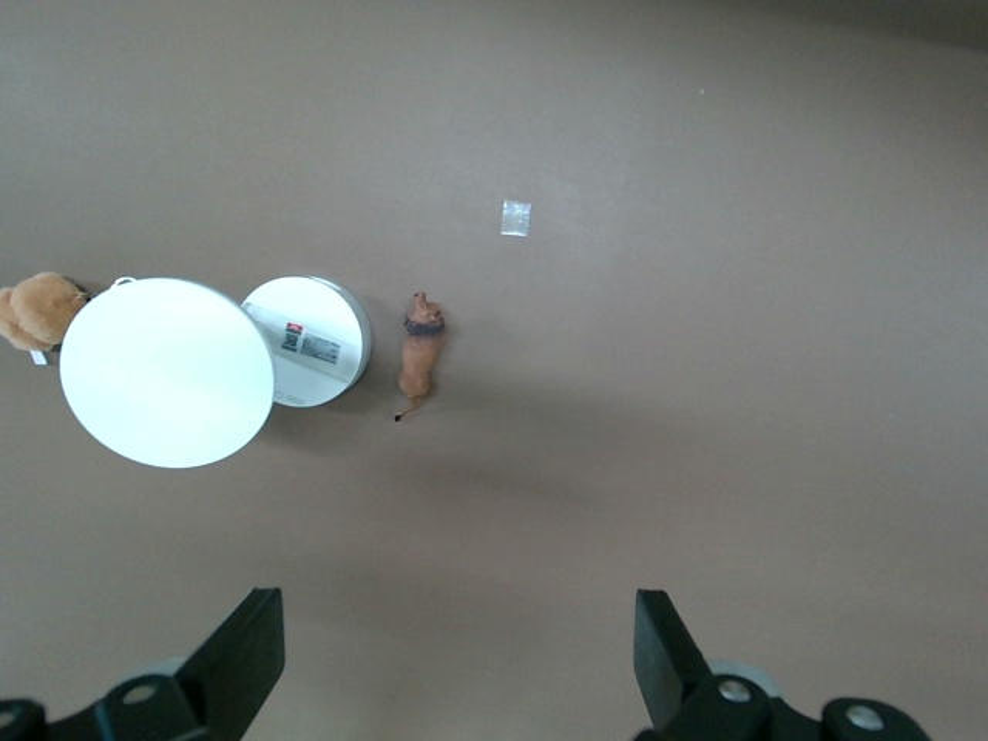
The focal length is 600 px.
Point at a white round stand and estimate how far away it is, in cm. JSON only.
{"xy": [314, 323], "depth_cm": 53.2}
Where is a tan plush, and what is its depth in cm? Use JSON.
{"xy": [423, 320], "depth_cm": 48.6}
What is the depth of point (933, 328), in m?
0.55
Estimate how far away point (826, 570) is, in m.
0.60
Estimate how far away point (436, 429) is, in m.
0.58
